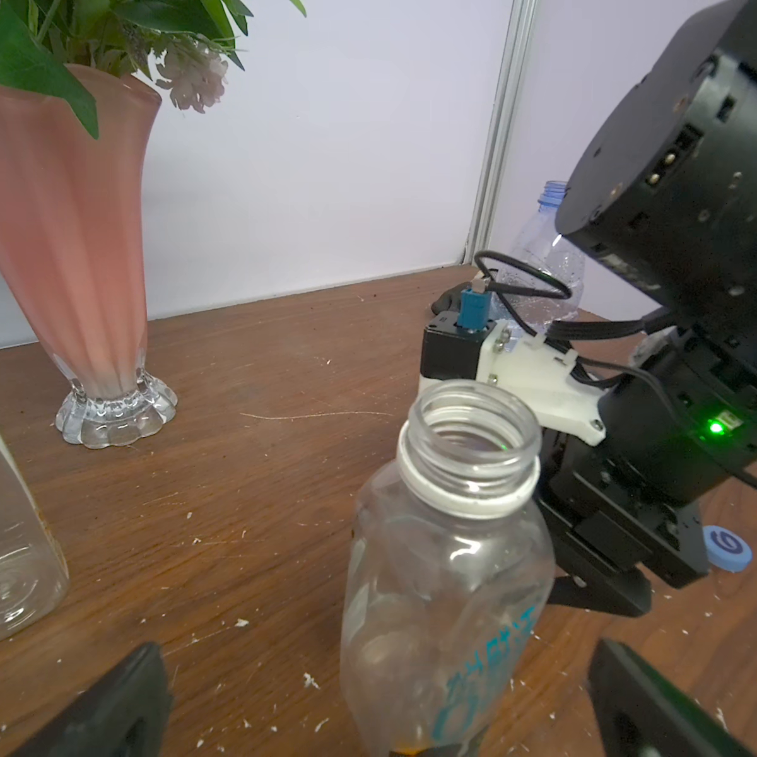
the round dark-labelled bottle at [446, 556] fingertip range:
37 millimeters
